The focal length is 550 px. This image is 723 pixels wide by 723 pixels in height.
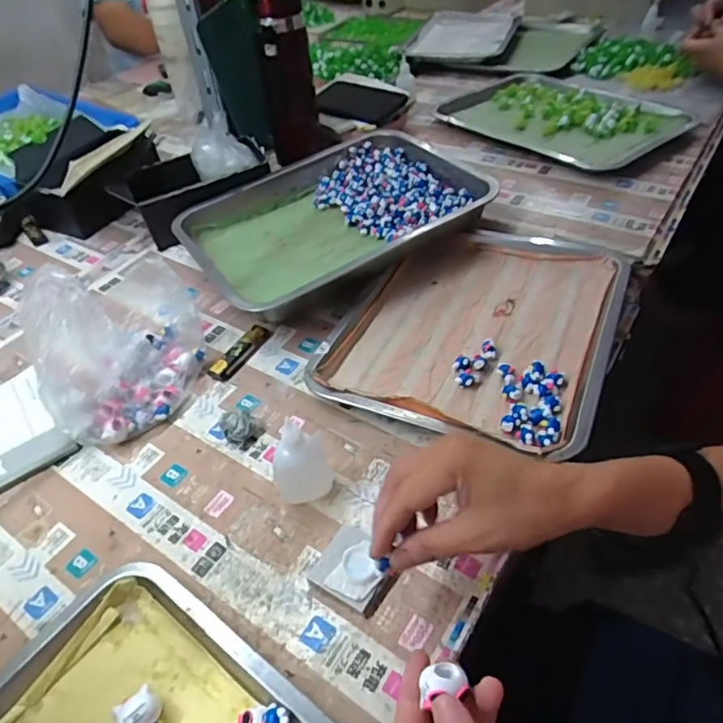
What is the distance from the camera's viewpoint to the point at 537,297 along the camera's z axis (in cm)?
59.3

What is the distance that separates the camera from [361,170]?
0.72 metres

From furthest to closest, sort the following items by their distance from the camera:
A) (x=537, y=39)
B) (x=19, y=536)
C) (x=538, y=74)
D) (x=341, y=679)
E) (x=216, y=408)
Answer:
(x=537, y=39) > (x=538, y=74) > (x=216, y=408) > (x=19, y=536) > (x=341, y=679)

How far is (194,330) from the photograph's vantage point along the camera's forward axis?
60.2 centimetres

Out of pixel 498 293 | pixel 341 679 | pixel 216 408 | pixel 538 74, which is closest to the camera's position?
pixel 341 679

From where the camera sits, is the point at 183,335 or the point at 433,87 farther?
the point at 433,87

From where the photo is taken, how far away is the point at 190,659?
1.208 feet

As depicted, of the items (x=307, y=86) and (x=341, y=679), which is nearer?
(x=341, y=679)

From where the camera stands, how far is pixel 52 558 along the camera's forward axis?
1.421 ft

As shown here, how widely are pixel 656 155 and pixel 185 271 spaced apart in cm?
62.7

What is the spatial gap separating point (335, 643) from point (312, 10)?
1.20 m

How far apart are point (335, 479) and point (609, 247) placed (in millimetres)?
398

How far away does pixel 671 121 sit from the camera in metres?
0.76

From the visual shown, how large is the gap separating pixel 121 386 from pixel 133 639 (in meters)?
0.24

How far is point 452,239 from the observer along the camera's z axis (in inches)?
25.83

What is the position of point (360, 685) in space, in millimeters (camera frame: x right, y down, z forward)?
(-1, 205, 349)

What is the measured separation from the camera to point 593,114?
784 mm

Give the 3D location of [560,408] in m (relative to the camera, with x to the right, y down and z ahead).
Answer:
(0.174, 0.041, 0.482)

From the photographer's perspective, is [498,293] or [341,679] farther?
[498,293]

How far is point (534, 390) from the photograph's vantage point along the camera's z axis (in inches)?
19.59

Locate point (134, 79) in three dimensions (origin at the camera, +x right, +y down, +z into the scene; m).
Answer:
(-0.454, -0.565, 1.107)

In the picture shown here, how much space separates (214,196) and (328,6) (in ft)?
2.38

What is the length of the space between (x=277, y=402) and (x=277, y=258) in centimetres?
22.5
